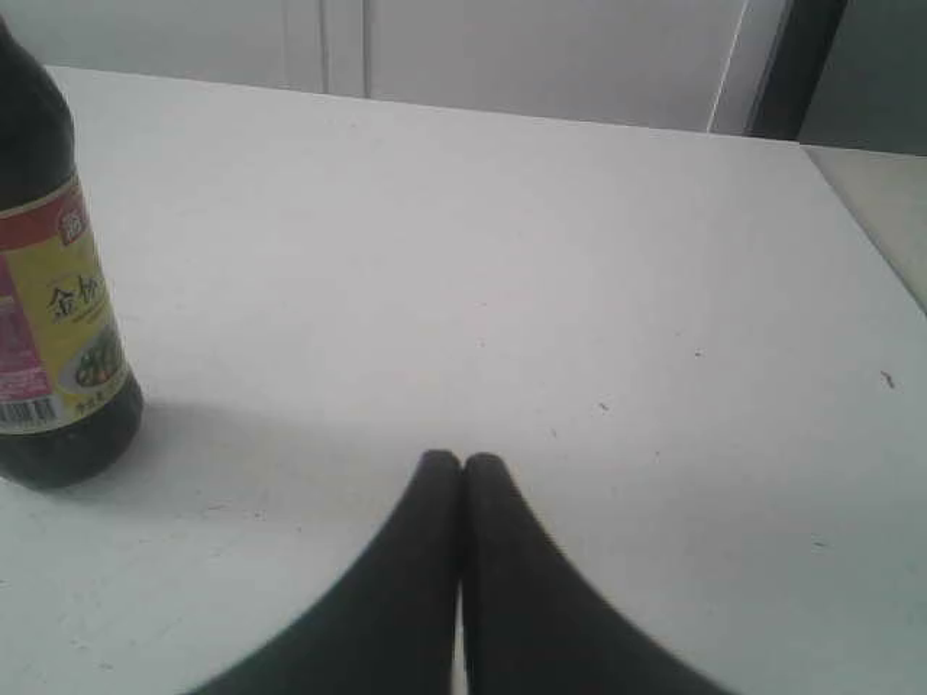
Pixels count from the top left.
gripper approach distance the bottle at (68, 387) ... 15.7 cm.
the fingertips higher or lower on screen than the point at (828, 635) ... Higher.
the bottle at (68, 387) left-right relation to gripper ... Left.
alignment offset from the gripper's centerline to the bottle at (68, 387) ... Left by 15.2 cm; down by 5.3 cm.
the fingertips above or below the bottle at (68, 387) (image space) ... Below.
